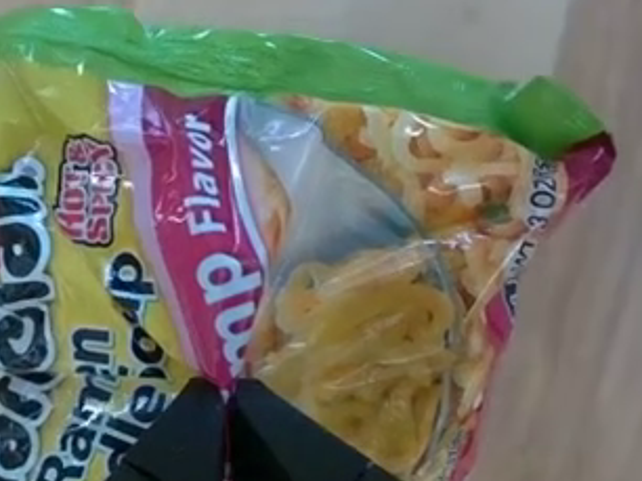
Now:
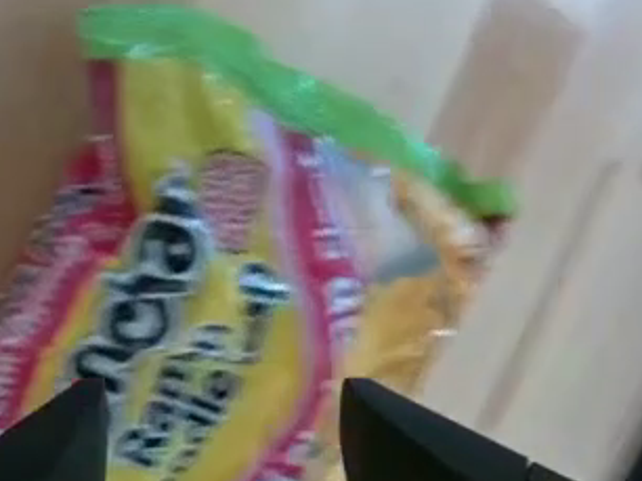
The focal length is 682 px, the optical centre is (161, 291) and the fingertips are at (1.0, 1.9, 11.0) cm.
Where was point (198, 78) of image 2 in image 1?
[18, 71]
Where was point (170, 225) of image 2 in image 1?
[8, 227]
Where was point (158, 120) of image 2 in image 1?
out of view
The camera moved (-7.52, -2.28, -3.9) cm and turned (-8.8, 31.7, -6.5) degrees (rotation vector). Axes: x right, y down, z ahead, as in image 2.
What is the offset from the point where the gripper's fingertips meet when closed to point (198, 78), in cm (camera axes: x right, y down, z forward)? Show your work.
Same point in image 1: (18, 71)
Lens distortion: small
Without the rotation = (18, 71) rotated by (8.8, -31.7, 6.5) degrees = (-473, -208)
Parallax in x = -473 - 198 = -671 px
Pixels from centre = -473 - 161 = -634 px
Depth = (focal length * move right - pixels from centre * move ahead) / parallax = (682 * (-7.52) - (-634) * (-3.9)) / (-671) = (-5128.64 - 2472.6) / (-671) = -7601.24 / (-671) = 11.3 cm
Right of the camera = (x - centre x) * depth / focal length = (198 - 161) * 11.3 / 682 = 0.6 cm
Down from the camera = (y - centre y) * depth / focal length = (78 - 291) * 11.3 / 682 = -3.5 cm
From the fingertips = (right, down, depth) - fingertips = (0.6, -3.5, 11.3) - (1.0, 1.9, 11.0) = (-0.4, -5.4, 0.3) cm
Between the fingers? no
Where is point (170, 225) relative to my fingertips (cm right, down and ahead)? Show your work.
Same point in image 1: (8, 227)
Lens distortion: small
Without the rotation = (8, 227) rotated by (8.8, -31.7, 6.5) degrees = (-501, 20)
Parallax in x = -501 - 170 = -671 px
Pixels from centre = -501 - 161 = -662 px
Depth = (focal length * move right - pixels from centre * move ahead) / parallax = (682 * (-7.52) - (-662) * (-3.9)) / (-671) = (-5128.64 - 2581.8) / (-671) = -7710.44 / (-671) = 11.5 cm
Right of the camera = (x - centre x) * depth / focal length = (170 - 161) * 11.5 / 682 = 0.2 cm
Down from the camera = (y - centre y) * depth / focal length = (225 - 291) * 11.5 / 682 = -1.1 cm
From the fingertips = (right, down, depth) - fingertips = (0.2, -1.1, 11.5) - (1.0, 1.9, 11.0) = (-0.8, -3.0, 0.5) cm
Between the fingers? no
